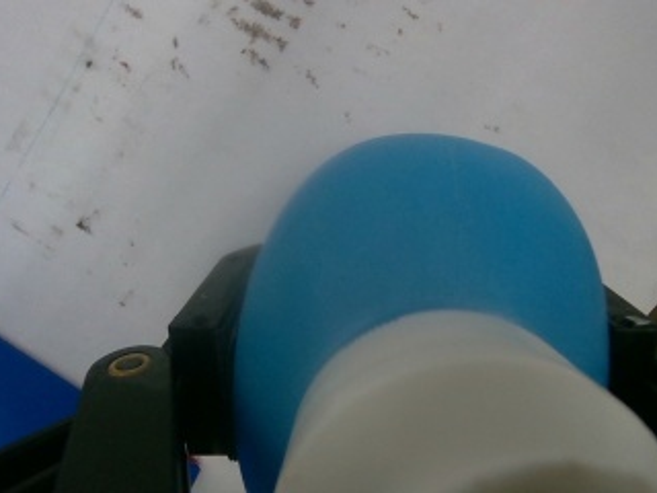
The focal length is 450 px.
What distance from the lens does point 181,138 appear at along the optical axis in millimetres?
215

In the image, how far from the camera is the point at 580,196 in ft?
0.692

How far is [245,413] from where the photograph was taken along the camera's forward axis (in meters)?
0.079

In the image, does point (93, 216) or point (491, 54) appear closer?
point (491, 54)

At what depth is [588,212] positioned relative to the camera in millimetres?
212

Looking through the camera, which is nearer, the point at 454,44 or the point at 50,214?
the point at 454,44

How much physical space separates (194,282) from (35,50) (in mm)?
130

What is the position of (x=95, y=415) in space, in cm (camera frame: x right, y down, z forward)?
(-3.2, 2.3, 6.2)

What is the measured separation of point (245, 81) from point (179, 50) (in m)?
0.033

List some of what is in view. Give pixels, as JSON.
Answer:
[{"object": "blue bottle", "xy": [426, 268]}, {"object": "white cap", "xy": [467, 409]}]

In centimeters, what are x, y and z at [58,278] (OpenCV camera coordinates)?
(-13.5, 1.6, 22.8)

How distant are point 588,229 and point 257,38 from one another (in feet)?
0.600

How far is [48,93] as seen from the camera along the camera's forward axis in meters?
0.214

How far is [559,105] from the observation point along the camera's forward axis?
0.671 ft

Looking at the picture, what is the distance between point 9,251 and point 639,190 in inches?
12.30

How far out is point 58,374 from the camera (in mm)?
236

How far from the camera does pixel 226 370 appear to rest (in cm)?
8.0

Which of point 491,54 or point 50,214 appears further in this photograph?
point 50,214
